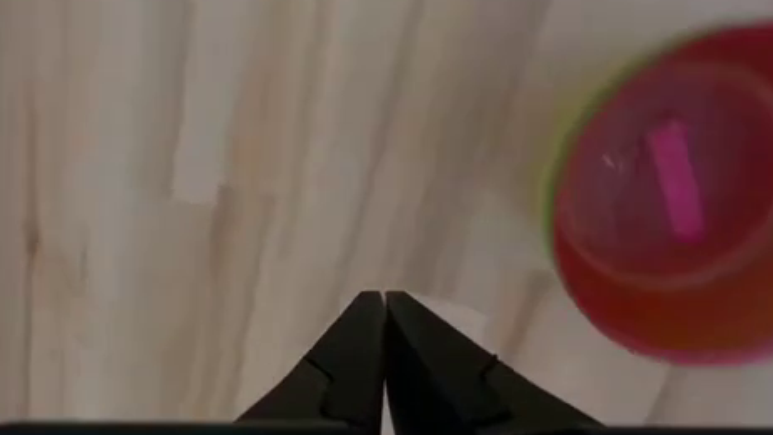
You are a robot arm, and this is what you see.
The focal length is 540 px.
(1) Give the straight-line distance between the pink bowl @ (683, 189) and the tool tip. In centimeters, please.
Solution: 18.3 centimeters
